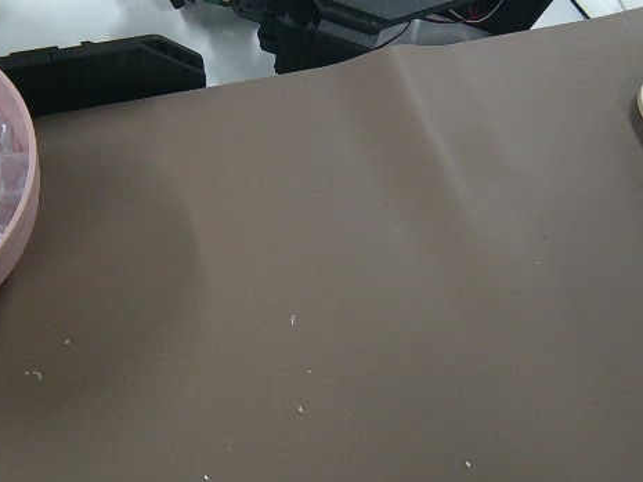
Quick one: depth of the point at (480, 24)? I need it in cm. about 68.7 cm
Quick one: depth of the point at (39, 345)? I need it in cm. about 41.6 cm
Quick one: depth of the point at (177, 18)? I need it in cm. about 66.3 cm
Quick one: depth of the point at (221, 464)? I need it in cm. about 40.0 cm
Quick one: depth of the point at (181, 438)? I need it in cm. about 40.4 cm
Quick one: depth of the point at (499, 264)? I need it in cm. about 47.5 cm
